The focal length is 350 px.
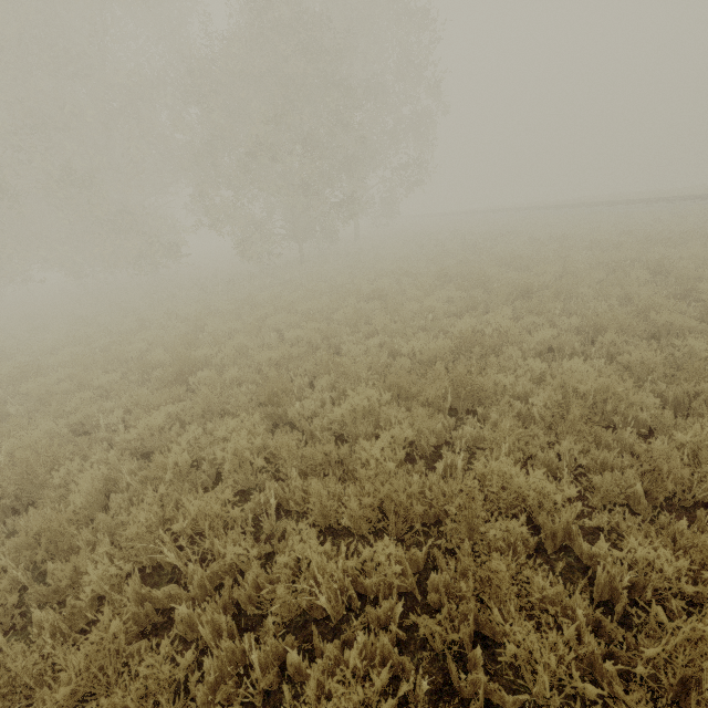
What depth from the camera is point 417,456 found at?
475 centimetres

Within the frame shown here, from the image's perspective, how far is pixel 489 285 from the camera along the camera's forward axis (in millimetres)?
10641

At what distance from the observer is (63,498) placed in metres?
4.62

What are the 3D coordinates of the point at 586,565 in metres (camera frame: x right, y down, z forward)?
(2.06, 1.87, 3.13)

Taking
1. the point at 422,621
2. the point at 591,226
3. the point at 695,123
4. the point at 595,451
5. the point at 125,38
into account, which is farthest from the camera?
the point at 695,123

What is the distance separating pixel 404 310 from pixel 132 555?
7380 mm

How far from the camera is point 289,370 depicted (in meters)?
7.78

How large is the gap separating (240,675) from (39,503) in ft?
12.0

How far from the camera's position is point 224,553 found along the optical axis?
3.41m

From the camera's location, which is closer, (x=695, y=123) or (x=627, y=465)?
(x=627, y=465)

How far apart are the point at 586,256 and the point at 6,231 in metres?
26.8

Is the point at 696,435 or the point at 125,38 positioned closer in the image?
the point at 696,435

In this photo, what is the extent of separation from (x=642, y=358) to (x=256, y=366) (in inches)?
277

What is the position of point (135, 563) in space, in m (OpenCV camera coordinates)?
(-2.19, 2.10, 3.54)

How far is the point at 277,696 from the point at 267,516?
1.74 meters

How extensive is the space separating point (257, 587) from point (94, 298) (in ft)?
63.4

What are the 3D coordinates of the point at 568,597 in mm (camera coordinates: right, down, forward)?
(1614, 1840, 2670)

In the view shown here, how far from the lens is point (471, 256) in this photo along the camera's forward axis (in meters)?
15.4

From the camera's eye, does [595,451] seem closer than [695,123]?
Yes

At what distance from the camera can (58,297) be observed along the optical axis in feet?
71.2

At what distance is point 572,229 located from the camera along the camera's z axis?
701 inches

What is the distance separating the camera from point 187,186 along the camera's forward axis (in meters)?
21.1

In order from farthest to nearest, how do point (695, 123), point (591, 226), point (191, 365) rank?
point (695, 123) > point (591, 226) > point (191, 365)
